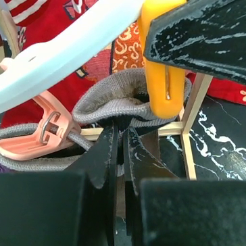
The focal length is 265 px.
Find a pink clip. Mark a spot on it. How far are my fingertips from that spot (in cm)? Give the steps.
Where the fingertips would meet: pixel (123, 131), depth ≈ 14.9 cm
Pink clip: pixel (38, 138), depth ≈ 14.4 cm
Forward = object depth - fingertip depth = 14.4 - 14.9 = -0.5 cm
Right of the fingertips ≈ -4.7 cm
Down from the fingertips ≈ 0.4 cm
Total distance = sqrt(forward^2 + right^2 + down^2) = sqrt((-0.5)^2 + (-4.7)^2 + 0.4^2) = 4.7 cm
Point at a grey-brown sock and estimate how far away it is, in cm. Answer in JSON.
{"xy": [119, 94], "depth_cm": 14.2}
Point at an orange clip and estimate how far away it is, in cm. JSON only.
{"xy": [166, 89], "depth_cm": 10.2}
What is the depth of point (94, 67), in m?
0.458
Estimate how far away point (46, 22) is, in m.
0.479
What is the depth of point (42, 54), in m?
0.091
